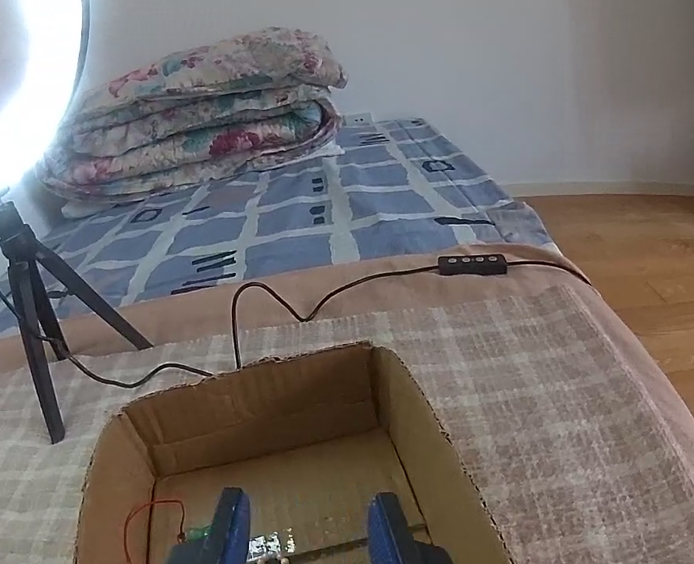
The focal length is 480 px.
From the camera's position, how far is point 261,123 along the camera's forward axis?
1.025m

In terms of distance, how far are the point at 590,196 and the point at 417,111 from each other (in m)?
0.688

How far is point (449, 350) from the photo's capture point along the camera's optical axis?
1.177ft

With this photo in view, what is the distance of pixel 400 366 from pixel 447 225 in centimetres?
40.6

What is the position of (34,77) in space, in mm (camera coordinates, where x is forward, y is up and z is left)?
(249, 148, 197)

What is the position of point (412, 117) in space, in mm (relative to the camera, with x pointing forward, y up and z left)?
(1479, 535, -215)

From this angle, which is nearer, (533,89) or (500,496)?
(500,496)

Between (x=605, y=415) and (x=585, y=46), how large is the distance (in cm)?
153.9

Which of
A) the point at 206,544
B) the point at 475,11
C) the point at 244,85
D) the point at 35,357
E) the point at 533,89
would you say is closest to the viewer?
the point at 206,544

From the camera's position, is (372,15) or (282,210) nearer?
(282,210)

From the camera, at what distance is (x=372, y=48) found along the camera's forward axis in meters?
1.374

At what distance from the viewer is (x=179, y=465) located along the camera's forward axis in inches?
10.67

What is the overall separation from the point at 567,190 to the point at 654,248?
0.464 m

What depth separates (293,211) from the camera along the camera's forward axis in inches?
30.16

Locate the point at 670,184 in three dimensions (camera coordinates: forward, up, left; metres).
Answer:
(1.549, 0.443, -1.257)

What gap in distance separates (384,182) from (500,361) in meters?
0.562

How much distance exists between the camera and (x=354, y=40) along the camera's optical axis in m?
1.362

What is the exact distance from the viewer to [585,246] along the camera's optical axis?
4.057ft

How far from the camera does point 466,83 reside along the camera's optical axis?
56.23 inches

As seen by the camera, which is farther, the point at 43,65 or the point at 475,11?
the point at 475,11

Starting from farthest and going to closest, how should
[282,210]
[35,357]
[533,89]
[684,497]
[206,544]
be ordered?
[533,89] → [282,210] → [35,357] → [684,497] → [206,544]

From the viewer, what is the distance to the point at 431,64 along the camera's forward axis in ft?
4.593

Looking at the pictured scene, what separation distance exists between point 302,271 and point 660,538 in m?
0.414
